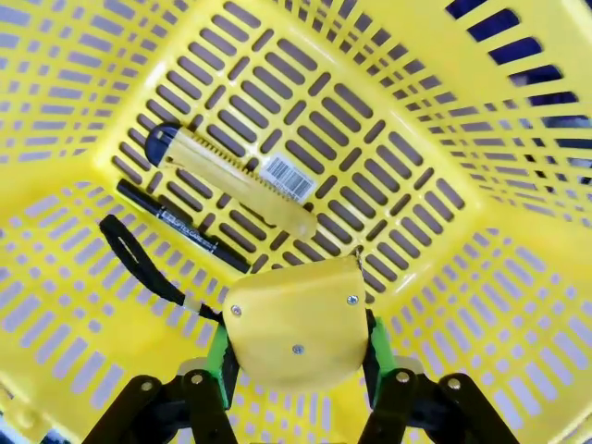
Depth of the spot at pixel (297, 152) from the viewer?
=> 24.3 cm
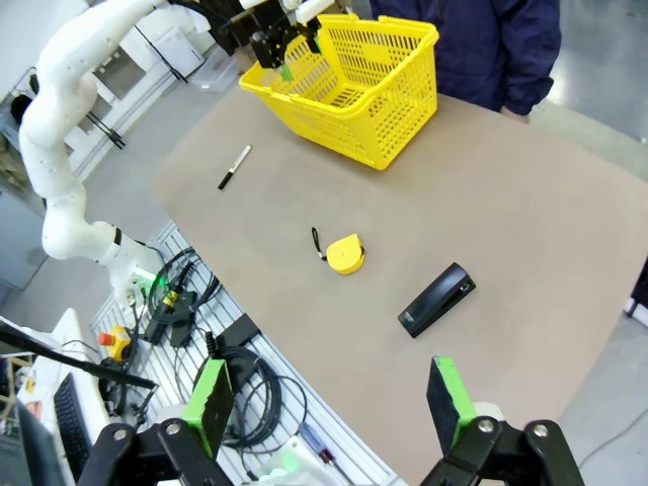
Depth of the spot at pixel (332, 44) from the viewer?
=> 75.7 cm
